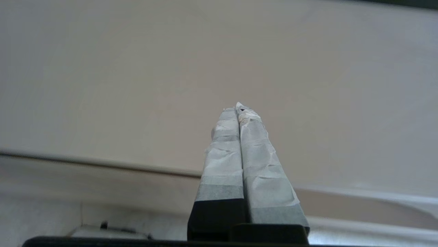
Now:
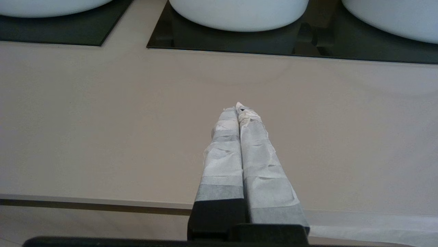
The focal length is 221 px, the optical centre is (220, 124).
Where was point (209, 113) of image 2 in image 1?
[217, 65]
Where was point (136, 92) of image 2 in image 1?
[131, 34]
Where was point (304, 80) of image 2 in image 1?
[331, 31]
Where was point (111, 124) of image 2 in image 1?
[103, 72]
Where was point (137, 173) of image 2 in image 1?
[133, 131]
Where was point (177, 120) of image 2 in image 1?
[179, 72]
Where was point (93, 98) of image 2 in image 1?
[81, 39]
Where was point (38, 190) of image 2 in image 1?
[25, 144]
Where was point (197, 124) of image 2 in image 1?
[202, 77]
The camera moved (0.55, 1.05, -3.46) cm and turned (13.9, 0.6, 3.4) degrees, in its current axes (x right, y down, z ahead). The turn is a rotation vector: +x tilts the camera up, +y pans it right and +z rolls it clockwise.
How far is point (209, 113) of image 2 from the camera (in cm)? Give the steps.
In image 1: (217, 65)
Lens distortion: small
Corrected for the turn = (217, 65) rotated by (-13.9, -0.6, -3.4) degrees = (213, 120)
Shift in y = 120 − 113 = 7 px, too small to triangulate
Depth by eye ≈ 30.2 cm
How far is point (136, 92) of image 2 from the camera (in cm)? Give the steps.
In image 1: (131, 34)
Lens distortion: small
Corrected for the turn = (131, 34) rotated by (-13.9, -0.6, -3.4) degrees = (131, 97)
Shift in x = 131 − 136 = -5 px, too small to triangulate
Depth by eye ≈ 32.4 cm
